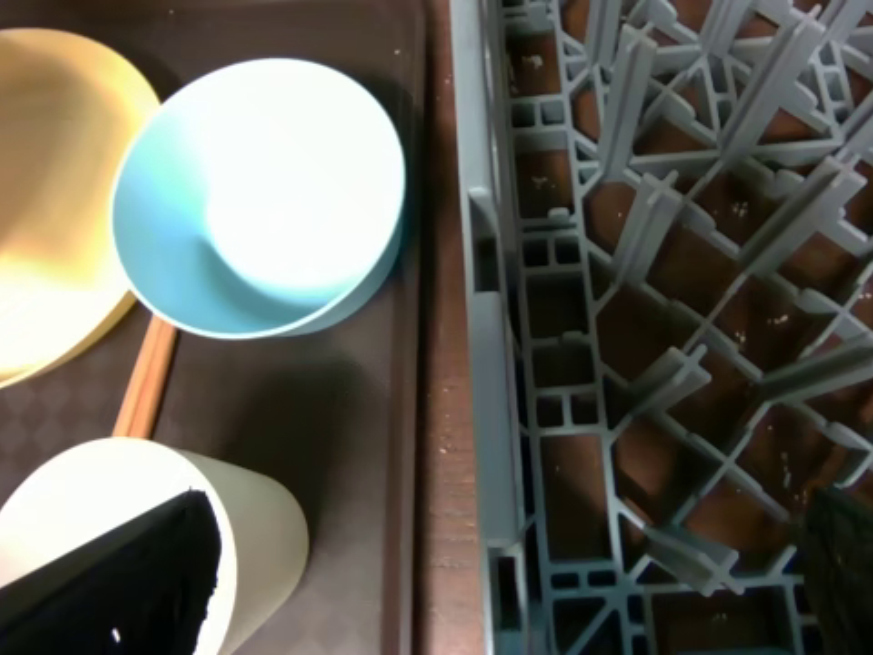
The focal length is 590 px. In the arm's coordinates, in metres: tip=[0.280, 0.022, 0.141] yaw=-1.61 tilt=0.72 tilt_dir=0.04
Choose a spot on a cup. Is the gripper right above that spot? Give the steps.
Cup: pixel (80, 493)
Going straight down, the gripper lands at: (511, 528)
Error right in the picture ≈ -0.129 m
Error up in the picture ≈ 0.007 m
Picture right, in the arm's axes = (cos(yaw), sin(yaw)) = (cos(-1.61), sin(-1.61)) = (-0.039, -0.999)
Picture up, in the arm's axes = (-sin(yaw), cos(yaw)) = (0.999, -0.039)
Move = error right × picture right + error up × picture up = -0.129 × (-0.039, -0.999) + 0.007 × (0.999, -0.039) = (0.012, 0.129) m
New position = tip + move = (0.280, 0.022) + (0.012, 0.129) = (0.292, 0.151) m
Length of the move = √(0.012² + 0.129²) = 0.130 m
Lined up (within 0.02 m)? 0.130 ≥ 0.02, so no
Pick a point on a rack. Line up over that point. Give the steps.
Rack: pixel (741, 273)
Going straight down, the gripper lands at: (511, 528)
Error right in the picture ≈ 0.092 m
Error up in the picture ≈ 0.099 m
Picture right, in the arm's axes = (cos(yaw), sin(yaw)) = (cos(-1.61), sin(-1.61)) = (-0.039, -0.999)
Picture up, in the arm's axes = (-sin(yaw), cos(yaw)) = (0.999, -0.039)
Move = error right × picture right + error up × picture up = 0.092 × (-0.039, -0.999) + 0.099 × (0.999, -0.039) = (0.095, -0.096) m
New position = tip + move = (0.280, 0.022) + (0.095, -0.096) = (0.375, -0.074) m
Length of the move = √(0.095² + (-0.096)²) = 0.135 m
Already lined up (within 0.02 m)? 0.135 ≥ 0.02, so no
